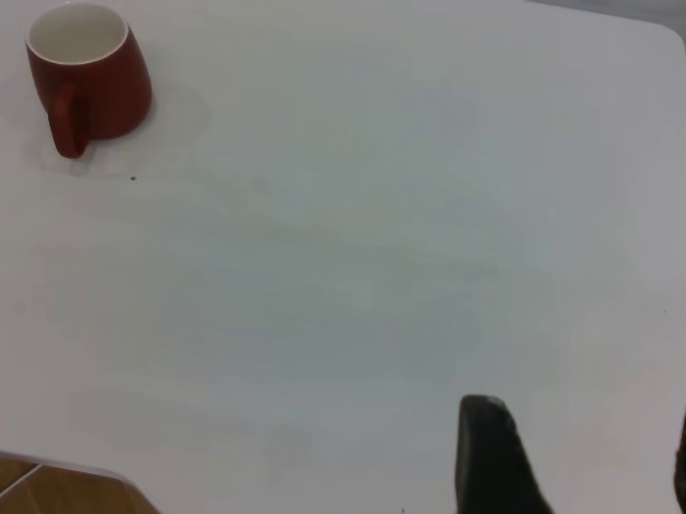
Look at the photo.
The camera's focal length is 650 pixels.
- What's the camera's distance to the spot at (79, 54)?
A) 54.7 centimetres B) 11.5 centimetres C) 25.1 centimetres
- A)
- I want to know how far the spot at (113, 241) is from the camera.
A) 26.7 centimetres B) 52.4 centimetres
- B)
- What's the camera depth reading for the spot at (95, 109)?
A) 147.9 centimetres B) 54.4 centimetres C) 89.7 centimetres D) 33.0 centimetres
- B)
